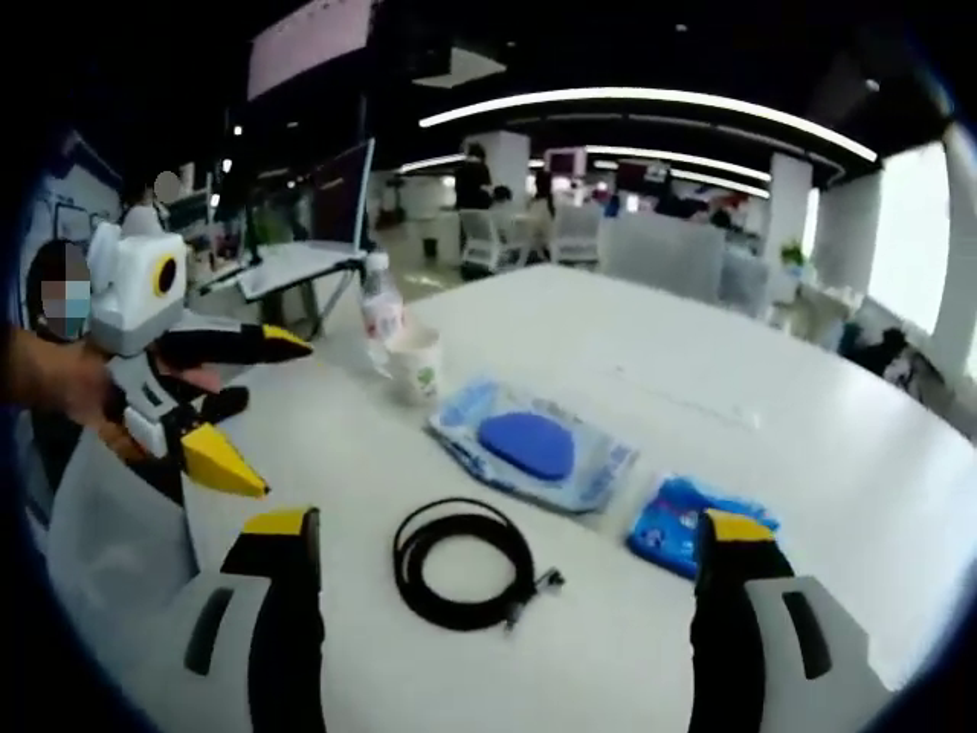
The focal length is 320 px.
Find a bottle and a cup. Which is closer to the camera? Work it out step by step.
Bottle: pixel (382, 304), depth: about 41.1 cm
Cup: pixel (415, 367), depth: about 36.9 cm
Comparison: 36.9 < 41.1
Answer: cup
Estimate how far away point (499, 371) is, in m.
0.478
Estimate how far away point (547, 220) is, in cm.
282.0
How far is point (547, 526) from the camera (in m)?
0.257
